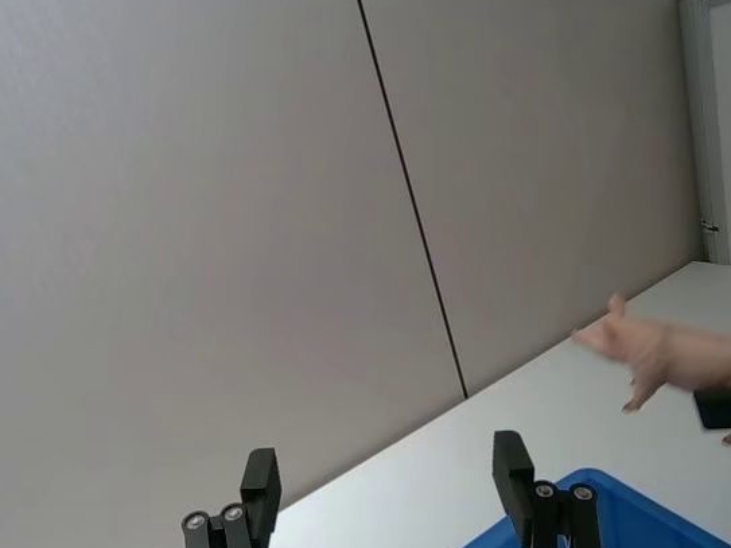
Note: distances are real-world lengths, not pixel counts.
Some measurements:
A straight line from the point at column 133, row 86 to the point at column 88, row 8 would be 6.1 cm long.
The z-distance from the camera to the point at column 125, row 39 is 40.9 cm.
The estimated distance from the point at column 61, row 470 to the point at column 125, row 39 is 34.5 cm.
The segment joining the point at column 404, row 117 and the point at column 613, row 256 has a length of 34.9 cm.
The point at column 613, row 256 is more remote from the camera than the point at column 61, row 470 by 25.9 cm.
